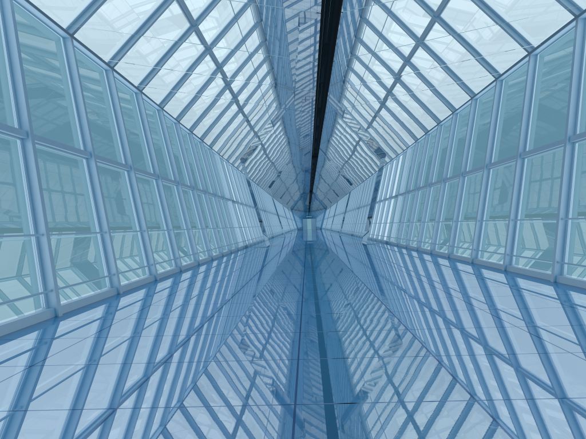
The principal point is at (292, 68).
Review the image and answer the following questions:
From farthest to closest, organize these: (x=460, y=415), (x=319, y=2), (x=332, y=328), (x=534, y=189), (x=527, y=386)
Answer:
1. (x=534, y=189)
2. (x=319, y=2)
3. (x=332, y=328)
4. (x=527, y=386)
5. (x=460, y=415)

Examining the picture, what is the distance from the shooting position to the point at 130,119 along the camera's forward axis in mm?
31612

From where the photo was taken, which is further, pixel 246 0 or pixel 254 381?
pixel 246 0

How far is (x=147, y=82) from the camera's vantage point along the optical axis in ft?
38.6

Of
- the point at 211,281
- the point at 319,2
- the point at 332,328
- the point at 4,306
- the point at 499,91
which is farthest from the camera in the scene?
the point at 4,306

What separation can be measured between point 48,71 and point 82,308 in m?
36.0

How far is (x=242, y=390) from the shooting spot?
2.98 meters

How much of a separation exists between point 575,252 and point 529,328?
30.2 m

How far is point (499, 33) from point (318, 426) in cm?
772

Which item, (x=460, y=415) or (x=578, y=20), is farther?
(x=578, y=20)

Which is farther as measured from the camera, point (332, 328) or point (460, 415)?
point (332, 328)

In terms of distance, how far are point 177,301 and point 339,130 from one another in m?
8.73

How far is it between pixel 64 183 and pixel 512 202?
2899 centimetres

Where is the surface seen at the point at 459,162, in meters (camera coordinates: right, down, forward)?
(10.23, 5.79, 29.83)

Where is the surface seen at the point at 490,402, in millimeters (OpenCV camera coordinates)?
(1083, 1838, 2663)

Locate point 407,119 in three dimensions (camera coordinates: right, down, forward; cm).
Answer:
(368, 163, 1560)

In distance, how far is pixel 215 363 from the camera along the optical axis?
3.58 m

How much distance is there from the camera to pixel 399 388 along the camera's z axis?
2.93m

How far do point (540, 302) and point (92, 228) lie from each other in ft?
88.7

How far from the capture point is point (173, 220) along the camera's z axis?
25.1 meters

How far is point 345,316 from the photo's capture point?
17.3 feet

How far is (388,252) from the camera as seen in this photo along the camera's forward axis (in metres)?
16.0

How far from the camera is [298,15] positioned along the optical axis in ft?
21.1
